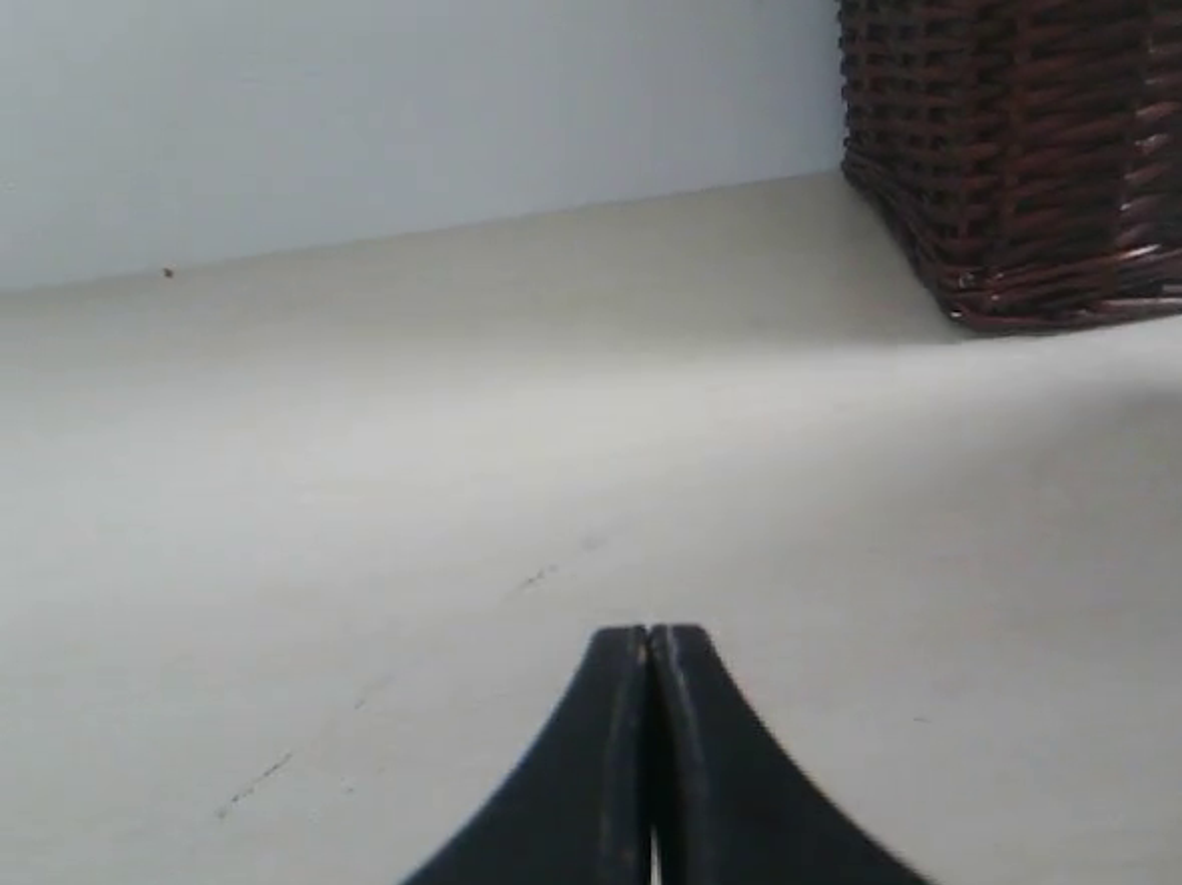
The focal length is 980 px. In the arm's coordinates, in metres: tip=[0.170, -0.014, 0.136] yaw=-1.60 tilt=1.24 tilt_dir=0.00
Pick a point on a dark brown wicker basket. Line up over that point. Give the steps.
Dark brown wicker basket: pixel (1062, 151)
Going straight down, the gripper lands: below the image
Offset right in the image ≈ 0.176 m
Offset up in the image ≈ 0.338 m
Image right, in the arm's axes = (cos(yaw), sin(yaw)) = (cos(-1.60), sin(-1.60)) = (-0.029, -1.000)
Image up, in the arm's axes = (-sin(yaw), cos(yaw)) = (1.000, -0.029)
Move = offset right * image right + offset up * image up = 0.176 * (-0.029, -1.000) + 0.338 * (1.000, -0.029) = (0.333, -0.186) m
Target = tip + move = (0.170, -0.014) + (0.333, -0.186) = (0.503, -0.200) m
Length of the move = sqrt(0.333^2 + (-0.186)^2) = 0.381 m
Lined up before moving (within 0.02 m)? 0.381 >= 0.02, so no
